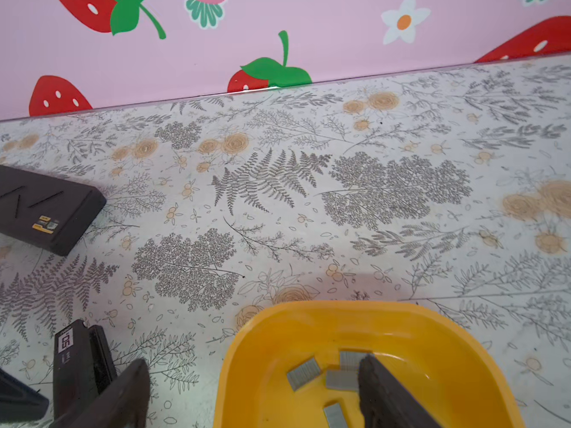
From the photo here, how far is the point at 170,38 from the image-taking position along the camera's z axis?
0.45 meters

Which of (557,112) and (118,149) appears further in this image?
(118,149)

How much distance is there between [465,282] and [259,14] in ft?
1.36

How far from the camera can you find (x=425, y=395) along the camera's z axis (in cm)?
22.4

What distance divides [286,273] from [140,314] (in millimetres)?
153

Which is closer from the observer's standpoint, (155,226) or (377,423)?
(377,423)

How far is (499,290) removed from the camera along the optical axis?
0.27m

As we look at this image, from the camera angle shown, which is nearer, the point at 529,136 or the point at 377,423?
the point at 377,423

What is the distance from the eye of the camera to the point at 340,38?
448 mm

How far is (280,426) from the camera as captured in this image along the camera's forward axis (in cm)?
22.0

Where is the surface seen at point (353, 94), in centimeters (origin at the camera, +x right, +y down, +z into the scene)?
(9.7, -16.7, 44.1)

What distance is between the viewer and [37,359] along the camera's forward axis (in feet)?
0.87

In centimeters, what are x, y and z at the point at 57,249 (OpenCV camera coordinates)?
(-27.5, 4.1, 31.8)

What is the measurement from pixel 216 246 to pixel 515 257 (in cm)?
28.2

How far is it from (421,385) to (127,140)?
48.0cm

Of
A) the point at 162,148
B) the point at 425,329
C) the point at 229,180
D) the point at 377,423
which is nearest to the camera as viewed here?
the point at 377,423

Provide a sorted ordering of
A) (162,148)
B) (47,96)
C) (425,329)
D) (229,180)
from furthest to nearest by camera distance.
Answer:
(47,96), (162,148), (229,180), (425,329)

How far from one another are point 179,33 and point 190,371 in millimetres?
454

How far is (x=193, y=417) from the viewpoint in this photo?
22.9 centimetres

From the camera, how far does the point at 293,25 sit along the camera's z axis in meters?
0.43

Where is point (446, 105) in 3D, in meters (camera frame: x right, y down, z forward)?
(0.207, -0.133, 0.402)

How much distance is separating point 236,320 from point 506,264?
0.24 m

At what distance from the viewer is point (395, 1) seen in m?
0.41
